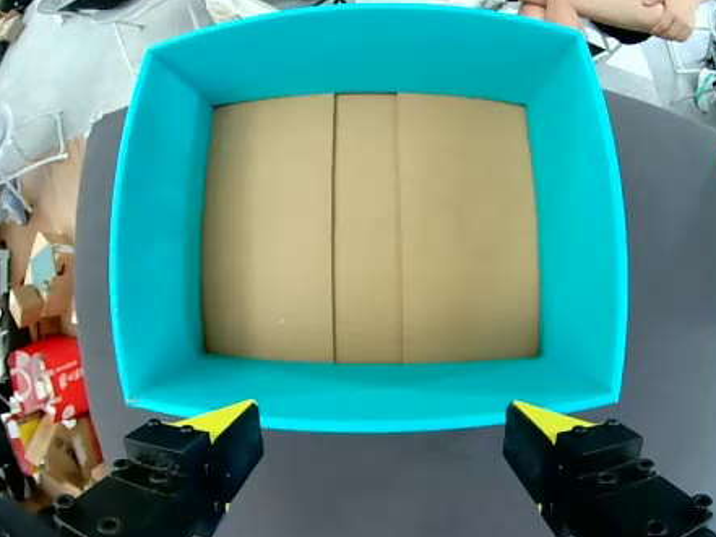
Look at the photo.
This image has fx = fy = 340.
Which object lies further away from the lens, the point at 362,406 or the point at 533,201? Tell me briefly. Probably the point at 533,201.
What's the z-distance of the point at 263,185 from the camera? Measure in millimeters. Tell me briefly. The depth is 341 millimetres.
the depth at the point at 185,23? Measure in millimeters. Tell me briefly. Close to 1167 millimetres.
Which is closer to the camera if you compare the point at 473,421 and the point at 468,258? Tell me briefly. The point at 473,421, by the look of it.
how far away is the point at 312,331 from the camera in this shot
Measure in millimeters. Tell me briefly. That's 335 millimetres.
